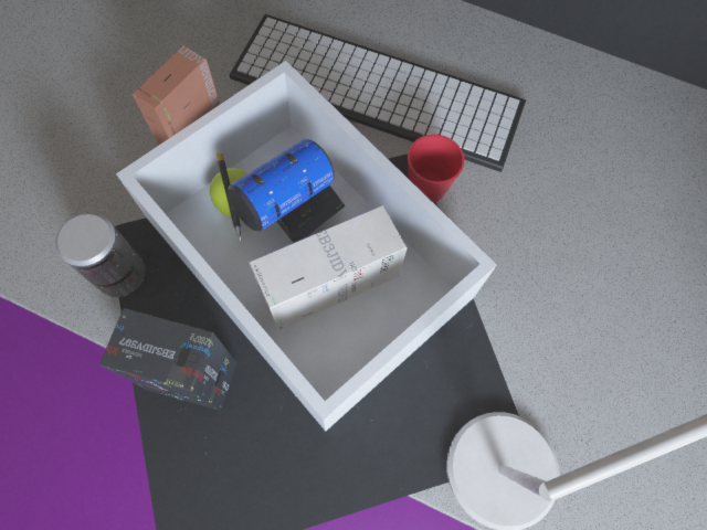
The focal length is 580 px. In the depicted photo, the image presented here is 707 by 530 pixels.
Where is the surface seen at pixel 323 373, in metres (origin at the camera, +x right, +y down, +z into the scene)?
(-0.038, 0.137, 0.724)

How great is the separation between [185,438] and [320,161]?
374mm

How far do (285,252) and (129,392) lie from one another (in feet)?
3.751

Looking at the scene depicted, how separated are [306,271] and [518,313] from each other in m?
0.295

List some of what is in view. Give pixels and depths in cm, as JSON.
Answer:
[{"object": "box", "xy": [169, 359], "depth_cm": 57.3}, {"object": "cup", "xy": [434, 165], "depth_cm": 81.8}, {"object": "pen", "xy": [225, 183], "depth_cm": 73.3}, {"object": "keyboard", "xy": [387, 89], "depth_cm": 86.8}]

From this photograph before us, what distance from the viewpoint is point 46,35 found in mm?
909

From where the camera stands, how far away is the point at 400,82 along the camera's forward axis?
2.879ft

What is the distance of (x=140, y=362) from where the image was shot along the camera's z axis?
571mm

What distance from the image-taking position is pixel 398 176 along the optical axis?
696mm

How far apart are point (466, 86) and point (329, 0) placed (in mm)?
279

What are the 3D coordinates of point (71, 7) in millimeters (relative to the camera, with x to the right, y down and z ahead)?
(-456, -416, 931)

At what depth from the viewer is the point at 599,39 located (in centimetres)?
91.0

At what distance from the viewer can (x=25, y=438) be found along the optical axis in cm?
155.8

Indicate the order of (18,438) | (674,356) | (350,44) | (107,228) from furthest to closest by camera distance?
(18,438), (350,44), (674,356), (107,228)

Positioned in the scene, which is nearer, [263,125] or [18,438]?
[263,125]

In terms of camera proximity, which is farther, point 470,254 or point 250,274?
point 250,274

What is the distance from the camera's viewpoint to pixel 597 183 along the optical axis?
0.839m

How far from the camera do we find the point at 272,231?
31.24 inches
